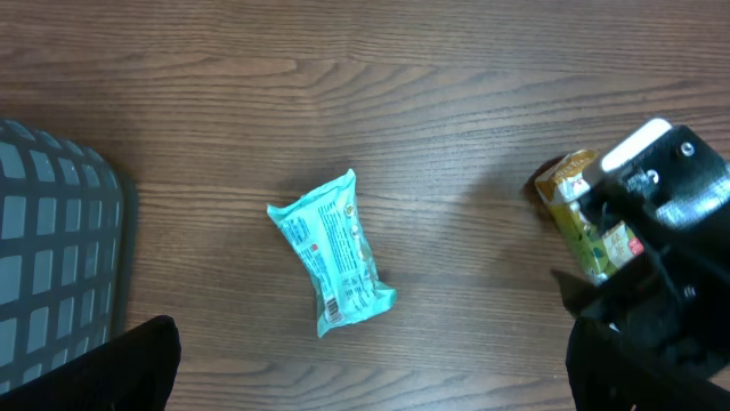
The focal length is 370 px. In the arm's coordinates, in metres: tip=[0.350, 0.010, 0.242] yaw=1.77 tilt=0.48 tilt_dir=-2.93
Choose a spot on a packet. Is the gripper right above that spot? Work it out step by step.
Packet: pixel (317, 223)
Going straight down, the gripper lands at: (367, 251)
Error right in the image ≈ -0.043 m
Error up in the image ≈ 0.024 m
Image right, in the arm's axes = (cos(yaw), sin(yaw)) = (cos(1.77), sin(1.77)) = (-0.198, 0.980)
Image up, in the arm's axes = (-sin(yaw), cos(yaw)) = (-0.980, -0.198)
Move = error right × image right + error up × image up = -0.043 × (-0.198, 0.980) + 0.024 × (-0.980, -0.198) = (-0.015, -0.047) m
Target = tip + move = (0.350, 0.010) + (-0.015, -0.047) = (0.335, -0.037) m
Length of the move = √((-0.015)² + (-0.047)²) = 0.049 m
Lined up (within 0.02 m)? 0.049 ≥ 0.02, so no
